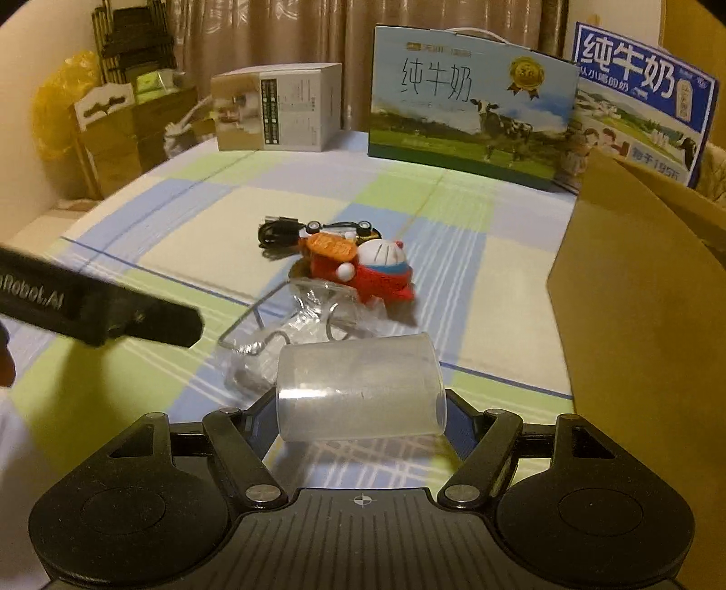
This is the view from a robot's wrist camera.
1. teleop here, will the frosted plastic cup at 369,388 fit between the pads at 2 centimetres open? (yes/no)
no
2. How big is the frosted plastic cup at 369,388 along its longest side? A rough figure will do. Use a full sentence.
At full length, the frosted plastic cup at 369,388 measures close to 6 centimetres.
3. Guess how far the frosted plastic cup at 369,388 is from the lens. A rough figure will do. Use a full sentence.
The range from the camera to the frosted plastic cup at 369,388 is 12 centimetres.
